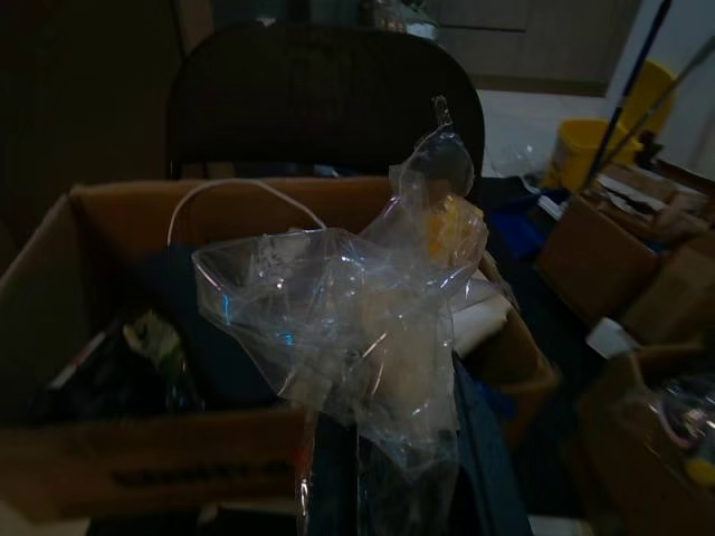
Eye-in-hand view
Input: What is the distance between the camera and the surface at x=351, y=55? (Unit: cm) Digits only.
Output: 55.7
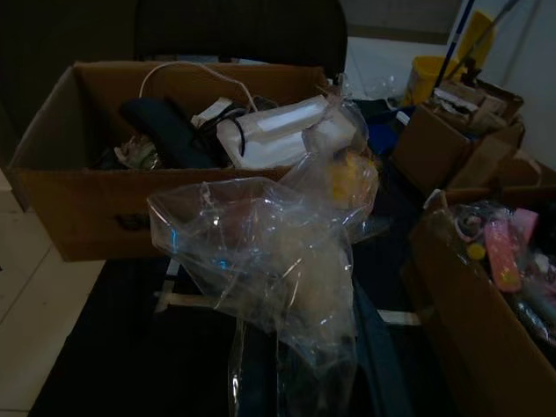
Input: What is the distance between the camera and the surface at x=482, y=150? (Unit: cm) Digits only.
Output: 102.6
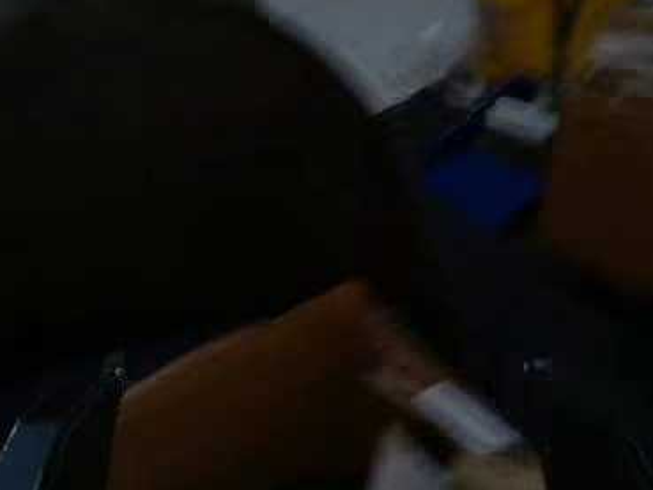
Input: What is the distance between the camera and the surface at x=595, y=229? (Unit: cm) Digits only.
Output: 97.6
